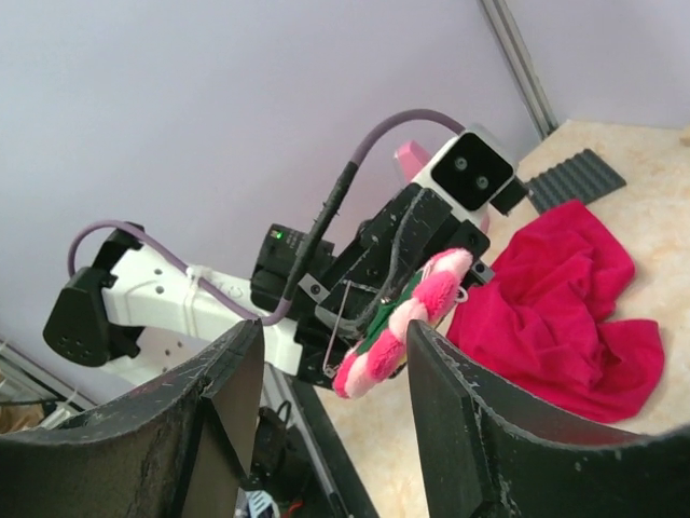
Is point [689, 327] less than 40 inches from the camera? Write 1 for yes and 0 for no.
1
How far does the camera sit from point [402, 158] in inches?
30 inches
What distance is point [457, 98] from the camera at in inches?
35 inches
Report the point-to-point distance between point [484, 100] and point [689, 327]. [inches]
22 inches
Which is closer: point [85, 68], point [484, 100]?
Point [85, 68]
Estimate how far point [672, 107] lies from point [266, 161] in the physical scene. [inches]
25 inches
